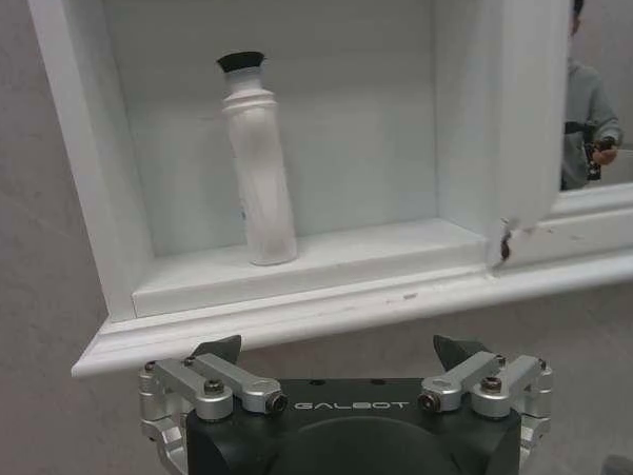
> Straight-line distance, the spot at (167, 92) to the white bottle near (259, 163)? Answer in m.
0.116 m
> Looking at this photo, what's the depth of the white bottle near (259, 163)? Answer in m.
0.283 m
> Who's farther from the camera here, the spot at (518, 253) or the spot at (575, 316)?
the spot at (575, 316)
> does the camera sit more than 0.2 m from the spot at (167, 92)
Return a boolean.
true
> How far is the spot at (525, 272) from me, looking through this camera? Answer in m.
0.308 m
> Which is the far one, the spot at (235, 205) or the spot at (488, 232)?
the spot at (235, 205)
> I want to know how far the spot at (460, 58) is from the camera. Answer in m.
0.322 m
